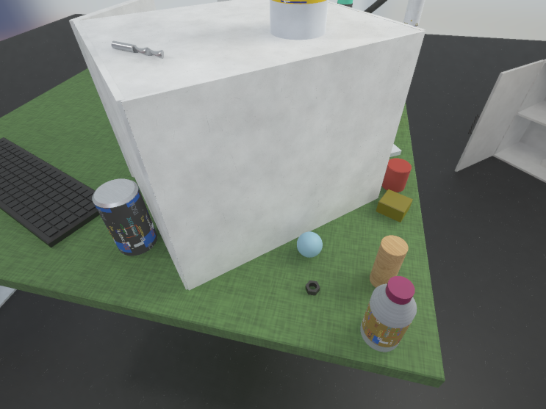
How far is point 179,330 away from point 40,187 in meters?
0.88

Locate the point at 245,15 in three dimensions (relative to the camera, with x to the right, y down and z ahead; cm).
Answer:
(-4.3, -29.7, 49.8)

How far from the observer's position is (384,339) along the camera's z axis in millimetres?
402

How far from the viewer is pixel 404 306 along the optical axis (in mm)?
366

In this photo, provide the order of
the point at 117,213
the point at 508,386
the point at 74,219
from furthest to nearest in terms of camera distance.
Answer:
1. the point at 508,386
2. the point at 74,219
3. the point at 117,213

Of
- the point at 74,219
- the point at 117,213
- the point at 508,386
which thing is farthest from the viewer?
the point at 508,386

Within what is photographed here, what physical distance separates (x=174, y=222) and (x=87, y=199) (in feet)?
1.11

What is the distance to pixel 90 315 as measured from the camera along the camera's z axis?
54.57 inches

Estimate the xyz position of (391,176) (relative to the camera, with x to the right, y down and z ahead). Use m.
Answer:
(0.237, -0.056, 0.633)

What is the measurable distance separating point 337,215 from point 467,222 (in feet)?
4.87

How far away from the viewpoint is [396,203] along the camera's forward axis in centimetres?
59.1

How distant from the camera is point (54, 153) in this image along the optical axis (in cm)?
77.6

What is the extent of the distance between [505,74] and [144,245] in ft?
6.38

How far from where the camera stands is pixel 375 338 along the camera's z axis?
0.41 metres

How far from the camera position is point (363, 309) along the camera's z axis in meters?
0.47

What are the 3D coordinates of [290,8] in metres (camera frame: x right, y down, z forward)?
(0.022, -0.239, 0.384)

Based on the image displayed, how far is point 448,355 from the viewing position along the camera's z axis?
4.058ft

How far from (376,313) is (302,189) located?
8.14 inches

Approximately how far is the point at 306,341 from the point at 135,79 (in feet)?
1.25

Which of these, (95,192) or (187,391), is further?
(187,391)

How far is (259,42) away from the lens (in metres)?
0.40

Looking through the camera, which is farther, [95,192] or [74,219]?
[74,219]

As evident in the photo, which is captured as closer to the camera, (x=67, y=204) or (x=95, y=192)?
(x=95, y=192)
